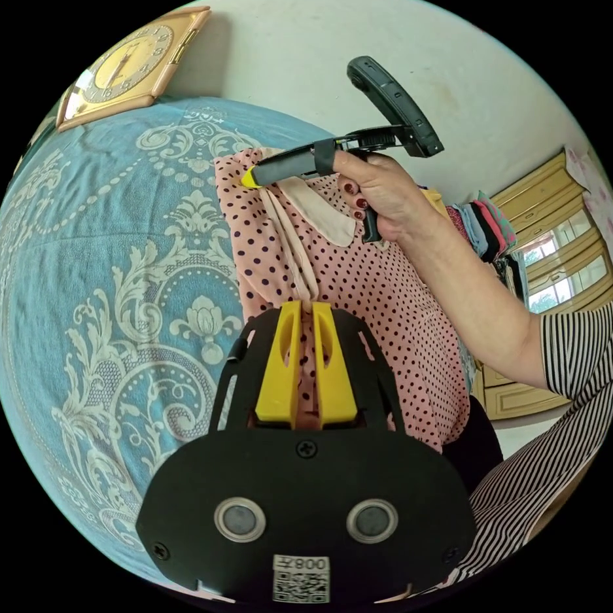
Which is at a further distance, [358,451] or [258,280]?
[258,280]

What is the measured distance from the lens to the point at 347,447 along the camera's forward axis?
46 mm

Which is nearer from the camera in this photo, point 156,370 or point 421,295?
point 156,370

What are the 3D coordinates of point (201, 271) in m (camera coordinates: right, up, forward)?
(-0.109, 0.037, 0.170)

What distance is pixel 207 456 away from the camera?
0.134 feet

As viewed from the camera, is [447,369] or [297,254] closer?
[297,254]

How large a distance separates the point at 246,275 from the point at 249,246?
0.03m

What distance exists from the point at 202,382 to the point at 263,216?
7.57 inches

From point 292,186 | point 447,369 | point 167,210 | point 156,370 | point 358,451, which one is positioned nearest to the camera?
point 358,451

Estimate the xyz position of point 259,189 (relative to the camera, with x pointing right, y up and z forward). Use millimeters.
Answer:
(-65, 162, 219)

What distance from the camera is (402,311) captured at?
32.5 centimetres

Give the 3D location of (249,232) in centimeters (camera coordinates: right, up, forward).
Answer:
(-6.1, 8.0, 18.5)

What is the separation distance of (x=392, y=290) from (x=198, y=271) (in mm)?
320

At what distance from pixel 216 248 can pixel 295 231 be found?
0.359 ft

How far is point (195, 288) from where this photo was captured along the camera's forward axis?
163 mm

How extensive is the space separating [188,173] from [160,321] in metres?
0.22

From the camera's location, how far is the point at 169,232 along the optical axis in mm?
160

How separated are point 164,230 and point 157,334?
11.5cm

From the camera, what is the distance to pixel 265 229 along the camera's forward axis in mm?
197

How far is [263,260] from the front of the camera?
18.5 centimetres

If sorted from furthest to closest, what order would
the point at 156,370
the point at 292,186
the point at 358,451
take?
the point at 292,186
the point at 156,370
the point at 358,451

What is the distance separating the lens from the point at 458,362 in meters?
0.37

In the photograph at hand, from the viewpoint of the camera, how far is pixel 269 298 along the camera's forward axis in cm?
17.8
